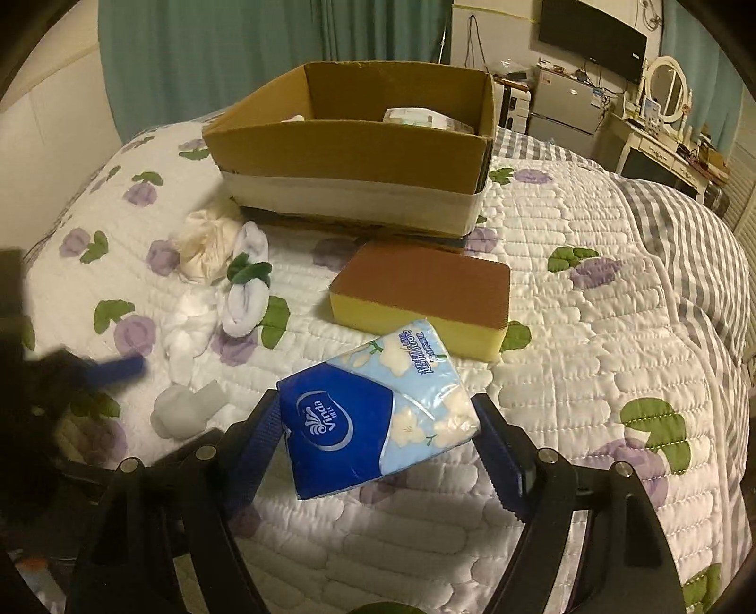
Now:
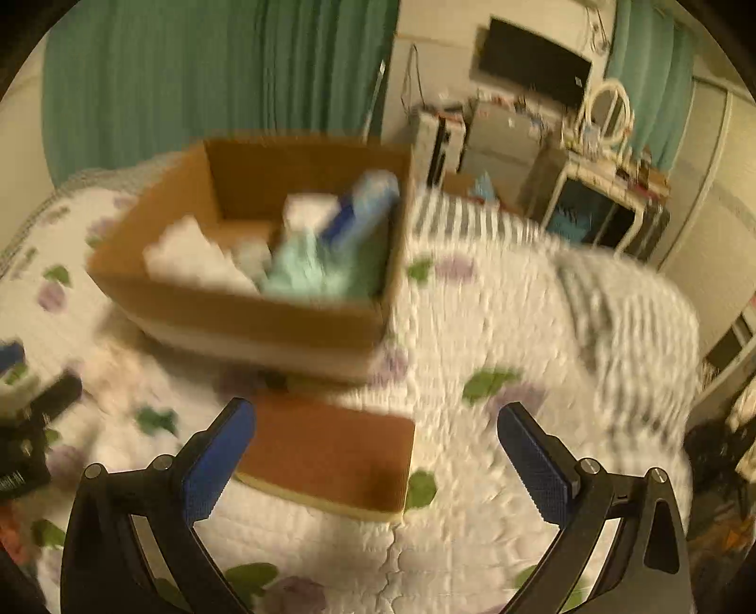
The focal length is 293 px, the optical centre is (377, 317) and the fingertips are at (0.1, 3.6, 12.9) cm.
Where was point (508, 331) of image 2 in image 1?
[582, 221]
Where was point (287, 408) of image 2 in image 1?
[392, 251]
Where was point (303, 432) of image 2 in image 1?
[408, 268]
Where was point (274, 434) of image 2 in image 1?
[380, 269]
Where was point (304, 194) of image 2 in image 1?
[397, 108]
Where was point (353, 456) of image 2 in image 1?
[457, 287]
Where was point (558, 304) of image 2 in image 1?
[623, 204]
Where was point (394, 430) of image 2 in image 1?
[493, 271]
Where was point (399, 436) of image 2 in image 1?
[498, 275]
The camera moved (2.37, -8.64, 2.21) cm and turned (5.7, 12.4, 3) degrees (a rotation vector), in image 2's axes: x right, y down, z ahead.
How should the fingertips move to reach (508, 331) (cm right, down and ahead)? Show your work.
In image 1: (582, 221)
Lens distortion: too large to triangulate
Estimated depth ≈ 23.1 cm
Right of the camera ≈ 11.2 cm
Down from the camera ≈ 1.2 cm
From the fingertips = (right, down, depth) - fingertips = (11.2, 1.2, 23.1) - (0.1, 3.6, 12.9) = (11.1, -2.4, 10.2) cm
Would closing now pinch that exact spot? no
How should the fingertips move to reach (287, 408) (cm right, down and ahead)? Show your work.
In image 1: (392, 251)
Lens distortion: small
Corrected for the turn = (392, 251) rotated by (-5.7, -12.4, -3) degrees = (326, 281)
Shift in y = 281 - 408 = -127 px
Pixels from centre = 281 - 317 = -36 px
Depth = (focal length × move down - pixels from centre × move ahead) / shift = (293 × (-8.64) - (-36) × 2.21) / (-127) = (-2531.52 - (-79.56)) / (-127) = -2451.96 / (-127) = 19.3 cm
Right of the camera ≈ -6.3 cm
Down from the camera ≈ 6.5 cm
From the fingertips = (right, down, depth) - fingertips = (-6.3, 6.5, 19.3) - (0.1, 3.6, 12.9) = (-6.4, 2.9, 6.4) cm
Would closing now pinch that exact spot? no
